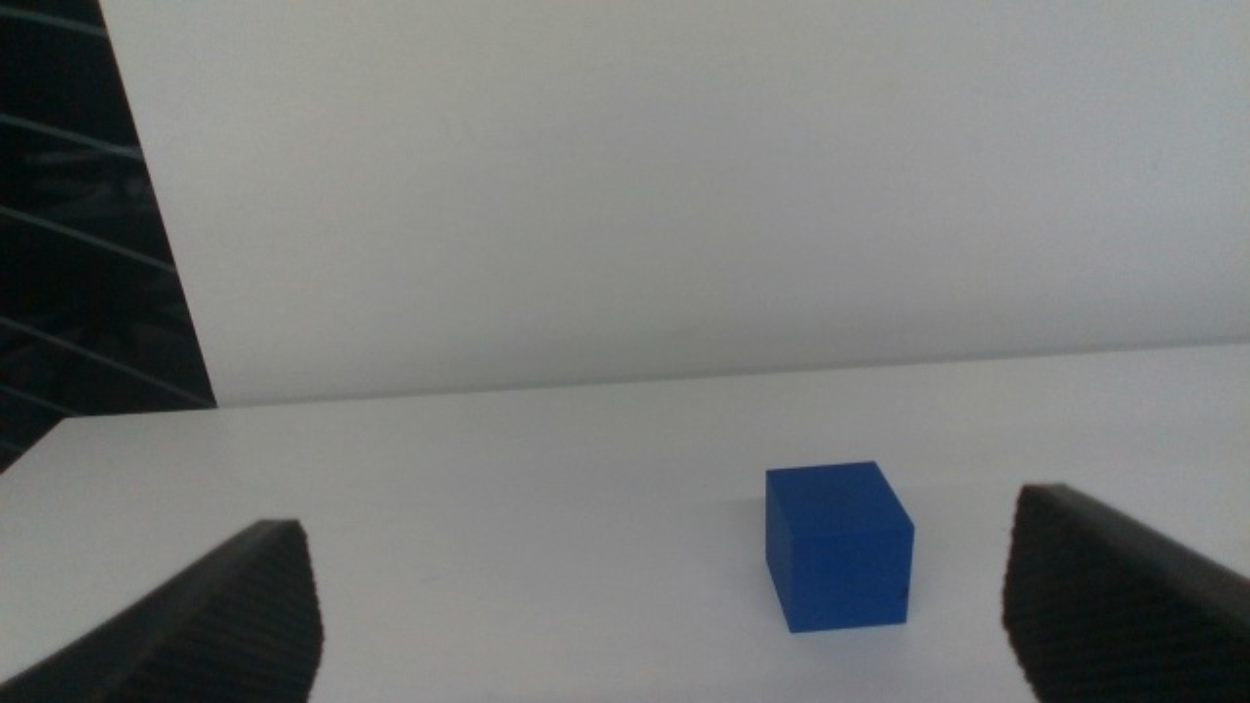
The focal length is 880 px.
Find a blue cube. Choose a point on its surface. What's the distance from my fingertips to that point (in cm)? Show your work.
Where the fingertips would meet: pixel (662, 568), depth ≈ 11.9 cm
Blue cube: pixel (838, 543), depth ≈ 35.5 cm
Forward = object depth − fingertip depth = 35.5 − 11.9 = 23.6 cm
Right of the fingertips ≈ 7.8 cm
Down from the fingertips ≈ 4.7 cm
Distance = √(forward² + right² + down²) = √(23.6² + 7.8² + 4.7²) = 25.3 cm
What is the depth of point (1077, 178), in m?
0.597
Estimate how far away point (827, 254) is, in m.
0.612
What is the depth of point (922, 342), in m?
0.644
